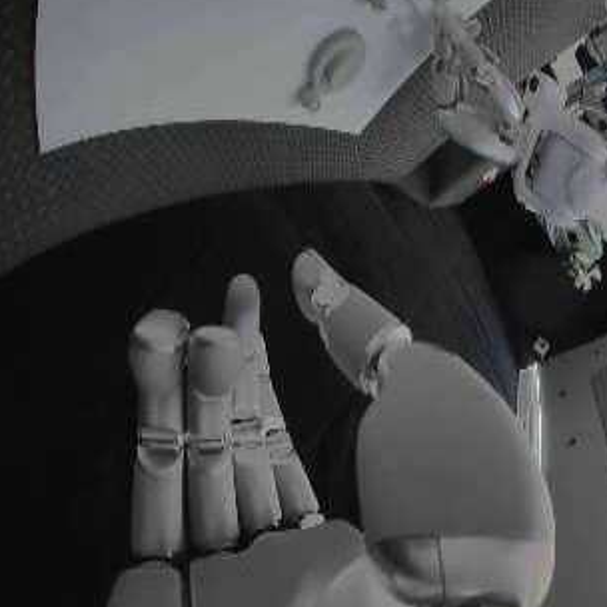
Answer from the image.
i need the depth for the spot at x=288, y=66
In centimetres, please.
21.7cm
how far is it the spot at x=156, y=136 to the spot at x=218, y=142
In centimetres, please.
6.8cm
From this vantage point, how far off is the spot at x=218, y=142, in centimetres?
25.2cm
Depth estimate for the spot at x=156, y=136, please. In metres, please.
0.198m
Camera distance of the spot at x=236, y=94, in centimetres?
21.4cm
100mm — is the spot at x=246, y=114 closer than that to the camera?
No
